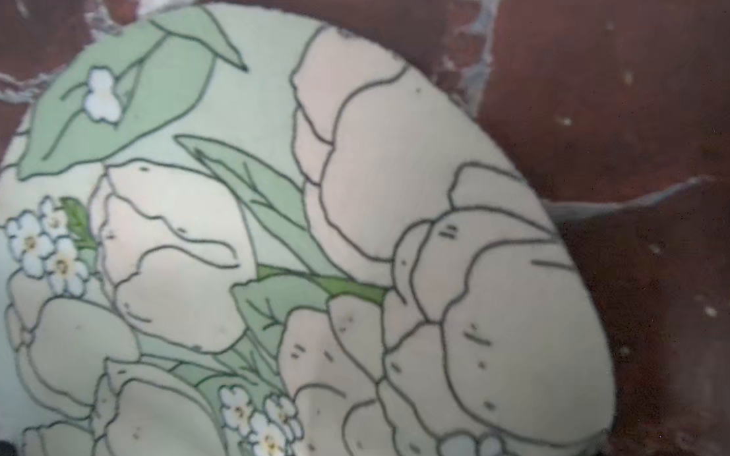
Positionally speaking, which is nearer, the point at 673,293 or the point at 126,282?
the point at 673,293

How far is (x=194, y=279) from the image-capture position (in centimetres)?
10.6

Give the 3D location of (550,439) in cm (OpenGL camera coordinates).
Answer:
(3.5, -3.7, -7.8)

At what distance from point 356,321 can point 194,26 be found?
0.065 meters

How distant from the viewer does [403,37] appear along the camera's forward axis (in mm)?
85

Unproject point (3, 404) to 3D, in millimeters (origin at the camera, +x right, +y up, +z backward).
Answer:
(-106, -49, -152)

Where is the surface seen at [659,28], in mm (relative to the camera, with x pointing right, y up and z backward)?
(49, 31, -67)

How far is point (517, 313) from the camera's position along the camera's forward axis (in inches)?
3.06

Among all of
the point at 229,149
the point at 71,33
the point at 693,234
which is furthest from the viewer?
the point at 71,33

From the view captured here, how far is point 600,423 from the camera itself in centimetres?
7.7

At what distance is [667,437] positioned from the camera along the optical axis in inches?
3.20

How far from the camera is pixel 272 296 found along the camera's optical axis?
0.325 ft

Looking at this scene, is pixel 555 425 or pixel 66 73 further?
pixel 66 73

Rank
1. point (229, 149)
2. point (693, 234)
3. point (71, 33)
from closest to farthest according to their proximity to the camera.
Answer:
point (693, 234), point (229, 149), point (71, 33)

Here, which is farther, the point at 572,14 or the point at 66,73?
the point at 66,73

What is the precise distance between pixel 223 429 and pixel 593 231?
0.317ft

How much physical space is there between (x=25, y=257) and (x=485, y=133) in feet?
0.392

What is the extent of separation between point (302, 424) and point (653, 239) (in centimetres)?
8.2

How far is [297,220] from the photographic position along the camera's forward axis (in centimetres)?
9.2

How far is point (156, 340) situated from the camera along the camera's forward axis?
0.116m

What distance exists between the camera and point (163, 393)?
0.396ft

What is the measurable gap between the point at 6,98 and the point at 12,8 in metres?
0.021

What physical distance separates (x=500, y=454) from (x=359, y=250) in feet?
0.149
